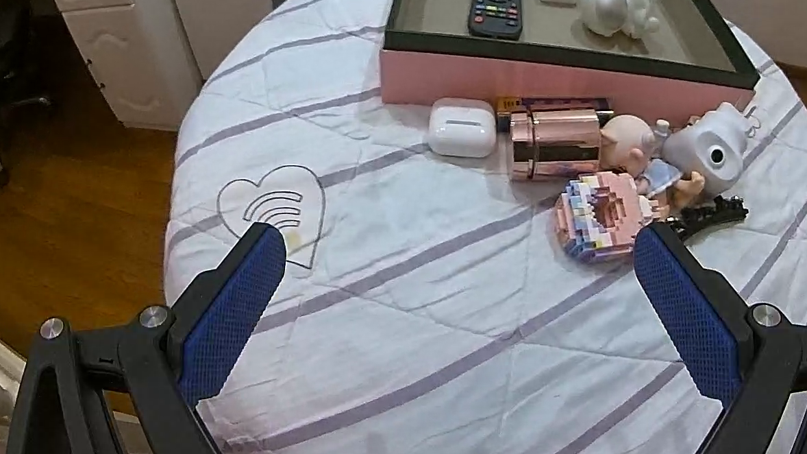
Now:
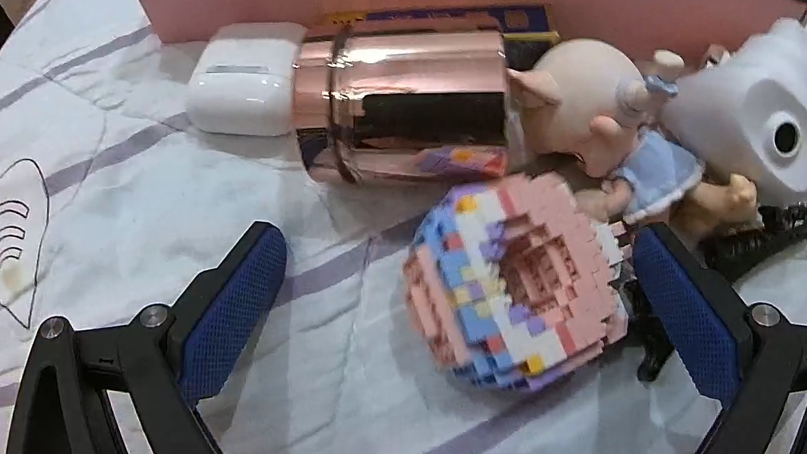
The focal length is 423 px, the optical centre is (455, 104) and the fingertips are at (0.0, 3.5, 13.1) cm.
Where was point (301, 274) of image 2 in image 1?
[501, 221]
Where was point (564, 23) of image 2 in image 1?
[616, 106]
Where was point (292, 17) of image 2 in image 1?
[481, 97]
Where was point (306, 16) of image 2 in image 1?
[489, 97]
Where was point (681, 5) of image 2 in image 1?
[675, 96]
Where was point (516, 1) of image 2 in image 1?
[593, 95]
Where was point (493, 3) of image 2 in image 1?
[581, 96]
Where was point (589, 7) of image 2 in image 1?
[629, 98]
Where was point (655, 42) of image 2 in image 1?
[660, 114]
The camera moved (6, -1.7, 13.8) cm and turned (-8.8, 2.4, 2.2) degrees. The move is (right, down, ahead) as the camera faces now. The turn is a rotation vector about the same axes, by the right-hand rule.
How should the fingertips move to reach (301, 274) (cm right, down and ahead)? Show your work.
In image 1: (501, 221)
Lens distortion: too large to triangulate
Depth by eye ≈ 10.2 cm
Right of the camera ≈ -4.1 cm
Down from the camera ≈ 4.6 cm
Offset = (right, down, depth) - fingertips = (-4.1, 4.6, 10.2) - (0.0, 3.5, 13.1) = (-4.1, 1.1, -2.9) cm
Is that point where the fingertips would close? maybe
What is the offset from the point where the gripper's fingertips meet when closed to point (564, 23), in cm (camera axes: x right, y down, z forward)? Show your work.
In image 1: (616, 106)
Lens distortion: too large to triangulate
Depth by eye ≈ 14.6 cm
Right of the camera ≈ 3.9 cm
Down from the camera ≈ -2.9 cm
Offset = (right, down, depth) - fingertips = (3.9, -2.9, 14.6) - (0.0, 3.5, 13.1) = (3.9, -6.4, 1.5) cm
Is that point where the fingertips would close? no
